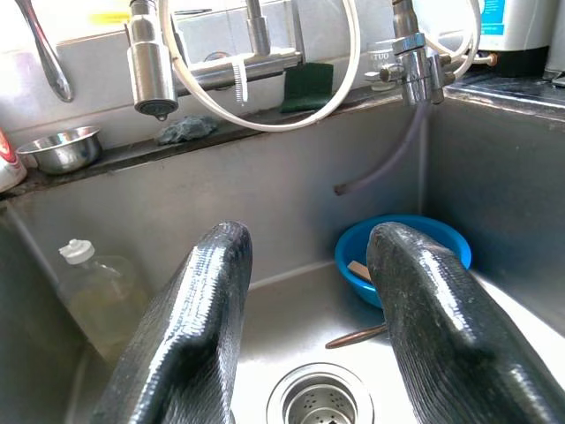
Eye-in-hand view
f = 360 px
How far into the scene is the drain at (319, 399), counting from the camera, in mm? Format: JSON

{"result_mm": 366}

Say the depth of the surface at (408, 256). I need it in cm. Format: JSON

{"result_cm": 7.6}

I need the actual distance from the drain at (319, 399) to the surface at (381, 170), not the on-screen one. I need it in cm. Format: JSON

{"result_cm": 30.2}

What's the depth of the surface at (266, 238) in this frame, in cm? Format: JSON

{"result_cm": 48.7}

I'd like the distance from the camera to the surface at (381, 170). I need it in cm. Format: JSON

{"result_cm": 49.5}

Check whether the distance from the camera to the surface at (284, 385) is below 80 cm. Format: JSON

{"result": true}

